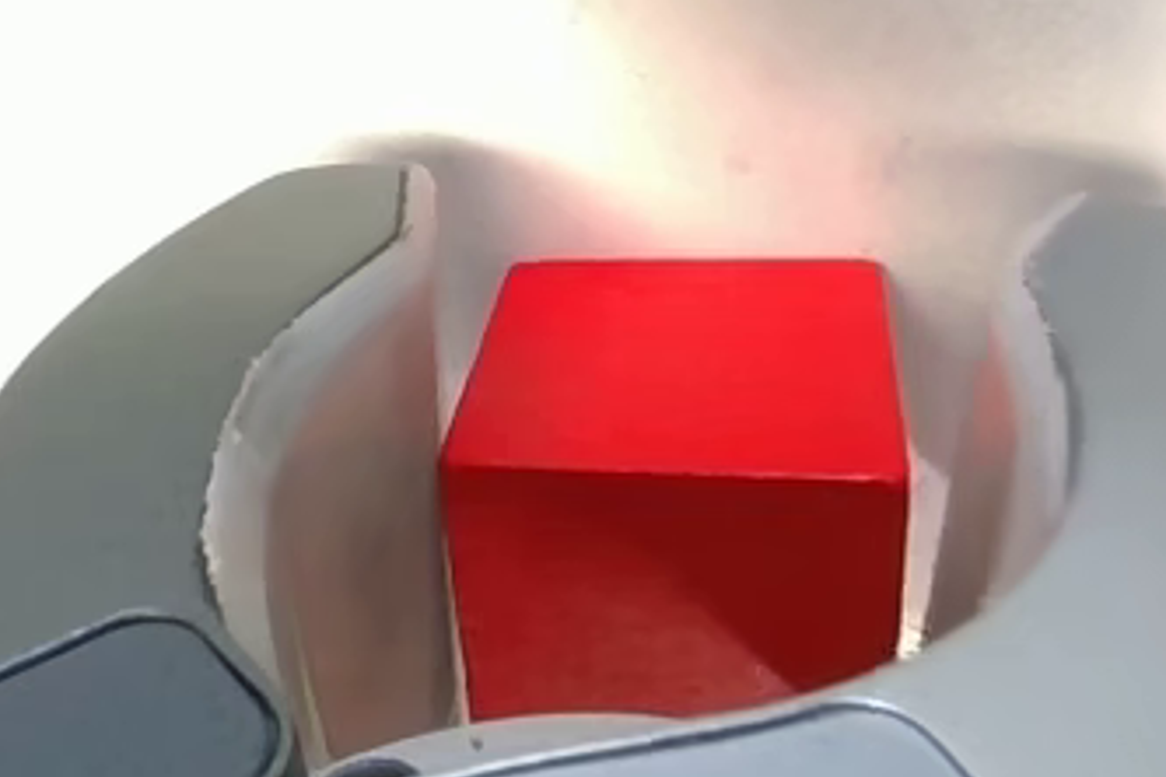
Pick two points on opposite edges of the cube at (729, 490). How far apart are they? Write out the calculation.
True size ≈ 3.9 cm
Edge pixels: (442, 490), (908, 490)
Apparent size = 908 − 442 = 466 px
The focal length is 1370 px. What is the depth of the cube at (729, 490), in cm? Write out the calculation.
Depth = focal length × true size / apparent size = 1370 × 3.9 / 466 = 11.5 cm
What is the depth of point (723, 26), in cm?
13.8
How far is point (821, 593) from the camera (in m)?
0.118
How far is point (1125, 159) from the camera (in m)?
0.135
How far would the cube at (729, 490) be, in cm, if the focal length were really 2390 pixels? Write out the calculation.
Depth = focal length × true size / apparent size = 2390 × 3.9 / 466 = 20.0 cm
